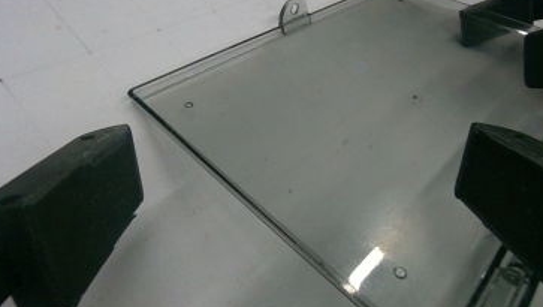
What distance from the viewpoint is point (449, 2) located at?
22.3 cm

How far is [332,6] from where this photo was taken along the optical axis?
0.614ft

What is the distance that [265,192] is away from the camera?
118mm

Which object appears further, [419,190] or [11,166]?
[419,190]

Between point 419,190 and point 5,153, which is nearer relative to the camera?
point 5,153

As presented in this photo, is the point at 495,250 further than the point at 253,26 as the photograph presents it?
No

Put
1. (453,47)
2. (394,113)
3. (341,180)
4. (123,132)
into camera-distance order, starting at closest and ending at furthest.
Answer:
(123,132) → (341,180) → (394,113) → (453,47)

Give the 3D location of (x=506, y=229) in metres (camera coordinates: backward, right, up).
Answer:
(-0.061, 0.046, -0.015)

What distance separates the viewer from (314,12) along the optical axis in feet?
0.593

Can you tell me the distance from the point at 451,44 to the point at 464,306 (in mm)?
165

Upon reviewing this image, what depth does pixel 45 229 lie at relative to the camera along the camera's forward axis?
0.167 feet

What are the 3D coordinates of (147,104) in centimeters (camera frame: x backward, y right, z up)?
(-12.6, -4.7, 1.9)

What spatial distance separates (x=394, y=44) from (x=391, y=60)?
0.015m

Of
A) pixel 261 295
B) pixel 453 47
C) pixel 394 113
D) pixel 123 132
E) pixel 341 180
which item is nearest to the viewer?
pixel 123 132

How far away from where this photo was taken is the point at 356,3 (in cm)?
19.5

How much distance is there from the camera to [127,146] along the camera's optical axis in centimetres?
7.1

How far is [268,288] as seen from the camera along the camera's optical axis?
102 mm

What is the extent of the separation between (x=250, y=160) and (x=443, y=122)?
10.1cm

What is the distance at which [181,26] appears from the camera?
15.1cm

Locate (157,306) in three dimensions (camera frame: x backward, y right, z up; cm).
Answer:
(-9.3, -3.2, -4.3)

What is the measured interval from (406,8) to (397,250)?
161mm

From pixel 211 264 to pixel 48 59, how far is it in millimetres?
100
